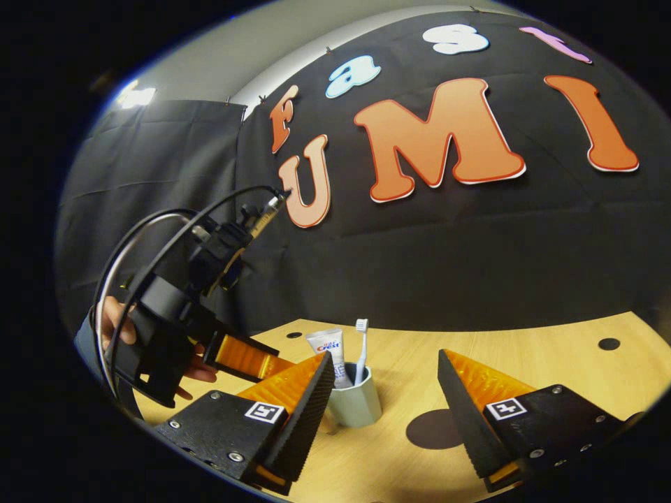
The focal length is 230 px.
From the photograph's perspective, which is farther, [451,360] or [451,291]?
[451,291]

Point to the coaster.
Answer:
(434, 429)

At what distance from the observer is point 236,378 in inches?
14.39

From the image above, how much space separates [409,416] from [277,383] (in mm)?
225

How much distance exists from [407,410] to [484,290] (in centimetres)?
30.0

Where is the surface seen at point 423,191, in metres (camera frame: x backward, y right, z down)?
(-0.414, 0.173, -0.141)

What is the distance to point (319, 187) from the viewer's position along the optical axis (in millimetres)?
617

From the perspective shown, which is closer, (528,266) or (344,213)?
(528,266)

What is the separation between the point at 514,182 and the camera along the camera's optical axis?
286mm

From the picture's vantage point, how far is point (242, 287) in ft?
2.601

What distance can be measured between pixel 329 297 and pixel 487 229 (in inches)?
19.34

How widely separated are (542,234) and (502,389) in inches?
14.48

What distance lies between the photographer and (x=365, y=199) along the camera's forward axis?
20.33 inches

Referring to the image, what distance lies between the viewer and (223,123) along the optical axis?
0.831m

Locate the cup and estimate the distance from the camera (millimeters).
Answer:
(355, 402), 194 millimeters

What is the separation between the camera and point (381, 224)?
19.73 inches

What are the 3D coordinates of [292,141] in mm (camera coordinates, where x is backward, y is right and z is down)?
(-690, -169, -429)

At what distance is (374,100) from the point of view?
44.5cm

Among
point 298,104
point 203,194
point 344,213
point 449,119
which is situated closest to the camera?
point 449,119
